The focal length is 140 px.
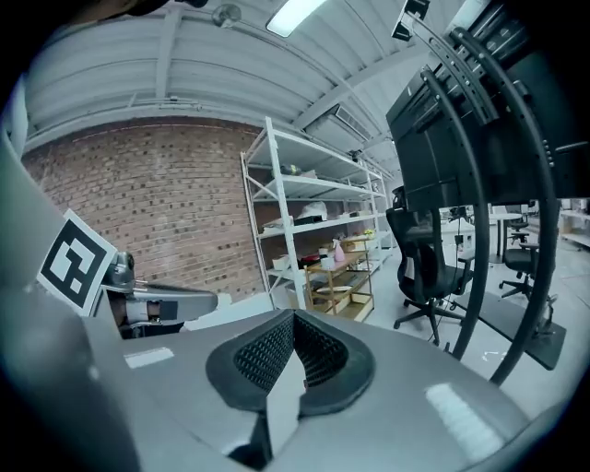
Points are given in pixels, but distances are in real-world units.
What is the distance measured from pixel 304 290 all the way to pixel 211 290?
0.908m

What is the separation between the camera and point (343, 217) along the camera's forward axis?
1980 millimetres

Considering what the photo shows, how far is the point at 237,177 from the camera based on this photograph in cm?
139.2

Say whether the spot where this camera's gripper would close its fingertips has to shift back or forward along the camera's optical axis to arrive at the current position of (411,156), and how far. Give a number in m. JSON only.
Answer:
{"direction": "forward", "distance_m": 0.446}

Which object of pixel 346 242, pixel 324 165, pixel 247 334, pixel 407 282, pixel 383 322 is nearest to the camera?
pixel 247 334

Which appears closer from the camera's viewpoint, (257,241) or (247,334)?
(247,334)

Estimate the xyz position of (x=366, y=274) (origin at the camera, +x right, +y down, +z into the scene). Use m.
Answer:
(0.697, 0.347, 1.268)

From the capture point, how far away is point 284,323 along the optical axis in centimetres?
8.9

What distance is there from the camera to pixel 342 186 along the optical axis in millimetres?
1541

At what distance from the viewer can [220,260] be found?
1.280 metres

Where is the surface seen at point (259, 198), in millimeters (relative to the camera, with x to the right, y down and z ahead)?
(-403, -451, 1496)

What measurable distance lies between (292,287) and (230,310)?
700 mm

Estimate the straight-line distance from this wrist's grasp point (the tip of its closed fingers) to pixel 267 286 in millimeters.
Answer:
1540

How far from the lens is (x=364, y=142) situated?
2.432 m

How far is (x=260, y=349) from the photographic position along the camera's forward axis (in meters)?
0.067

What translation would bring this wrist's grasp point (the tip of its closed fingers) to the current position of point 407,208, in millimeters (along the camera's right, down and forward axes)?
(669, -232, 577)

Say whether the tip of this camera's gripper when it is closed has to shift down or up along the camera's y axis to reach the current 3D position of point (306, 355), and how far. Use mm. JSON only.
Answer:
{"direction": "down", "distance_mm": 32}

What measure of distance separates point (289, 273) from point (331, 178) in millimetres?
1903

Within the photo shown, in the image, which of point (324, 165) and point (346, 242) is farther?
point (324, 165)

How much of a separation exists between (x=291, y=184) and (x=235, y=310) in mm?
1373

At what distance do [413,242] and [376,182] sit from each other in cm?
260.2

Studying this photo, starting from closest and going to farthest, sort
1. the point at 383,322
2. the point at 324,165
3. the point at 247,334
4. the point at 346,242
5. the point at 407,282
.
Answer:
the point at 247,334, the point at 407,282, the point at 383,322, the point at 346,242, the point at 324,165

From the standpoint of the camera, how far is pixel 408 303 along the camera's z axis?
3.763 ft

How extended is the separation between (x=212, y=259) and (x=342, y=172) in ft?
7.496

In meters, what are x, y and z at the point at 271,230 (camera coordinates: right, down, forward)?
(-0.232, -0.087, 1.321)

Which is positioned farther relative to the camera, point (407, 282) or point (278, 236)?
point (278, 236)

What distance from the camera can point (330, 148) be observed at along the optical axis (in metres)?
2.348
